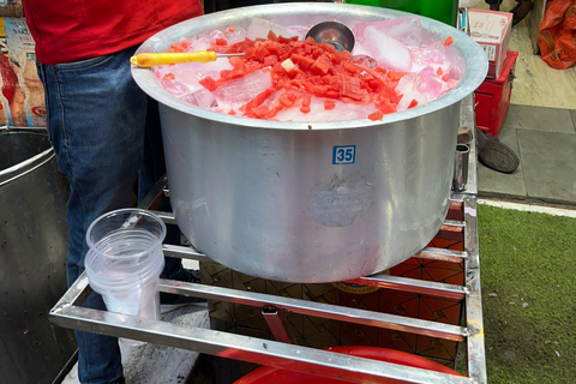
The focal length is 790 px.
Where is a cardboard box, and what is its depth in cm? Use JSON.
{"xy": [492, 36], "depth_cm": 266.8}
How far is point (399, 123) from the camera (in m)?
1.108
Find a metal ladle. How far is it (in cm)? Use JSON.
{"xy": [333, 35], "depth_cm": 142.5}
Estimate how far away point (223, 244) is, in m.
1.232
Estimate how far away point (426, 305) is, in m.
1.651
